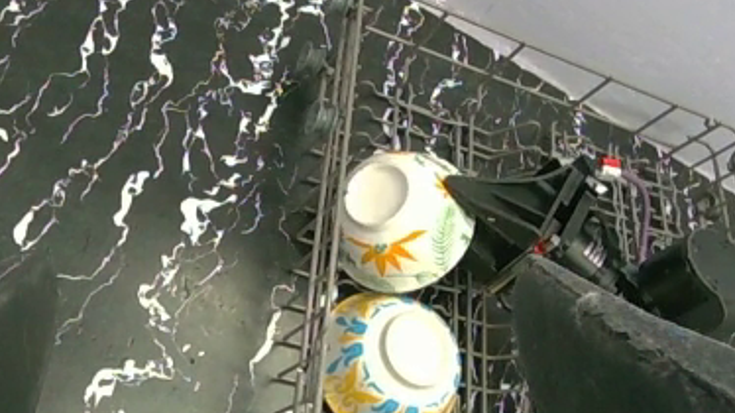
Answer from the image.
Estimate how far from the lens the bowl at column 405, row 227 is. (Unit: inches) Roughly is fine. around 23 inches
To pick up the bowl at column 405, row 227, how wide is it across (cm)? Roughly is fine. around 10 centimeters
